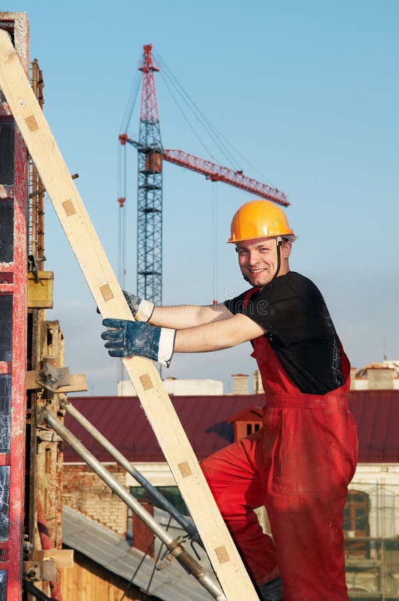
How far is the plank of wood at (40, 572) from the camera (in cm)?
1194.1
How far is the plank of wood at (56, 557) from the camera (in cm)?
1337.6
